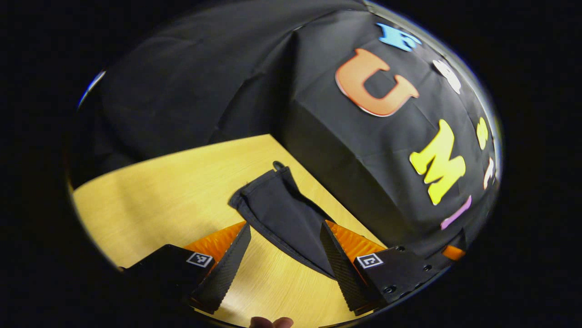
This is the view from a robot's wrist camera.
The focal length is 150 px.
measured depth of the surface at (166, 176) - 6.2 inches
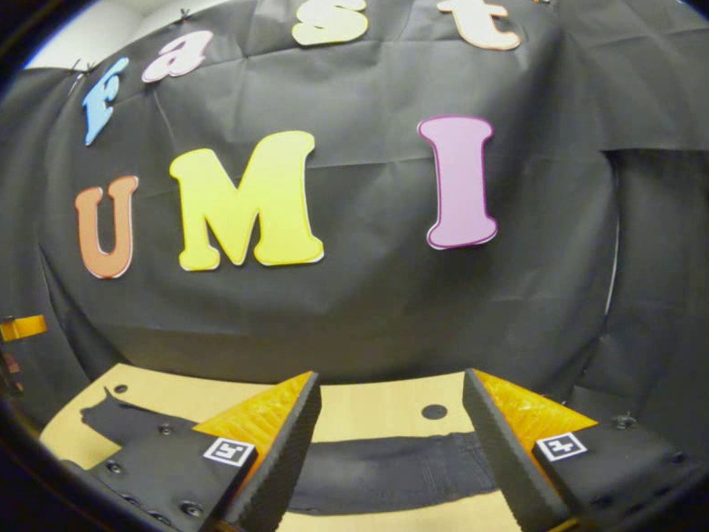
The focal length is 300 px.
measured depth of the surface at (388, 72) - 21.2 inches
